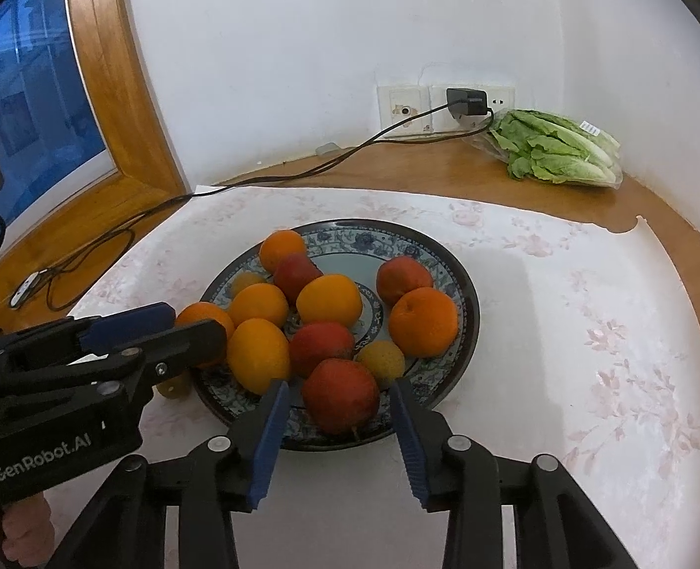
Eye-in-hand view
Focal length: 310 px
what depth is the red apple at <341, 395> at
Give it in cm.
about 11.0 centimetres
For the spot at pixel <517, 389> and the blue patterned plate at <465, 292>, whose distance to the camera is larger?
the blue patterned plate at <465, 292>
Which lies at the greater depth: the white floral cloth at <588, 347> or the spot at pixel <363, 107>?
the spot at pixel <363, 107>
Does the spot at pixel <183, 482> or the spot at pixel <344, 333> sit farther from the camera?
the spot at pixel <344, 333>
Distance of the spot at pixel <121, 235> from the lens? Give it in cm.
about 38.3 centimetres
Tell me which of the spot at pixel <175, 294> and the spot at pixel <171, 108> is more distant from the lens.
the spot at pixel <171, 108>
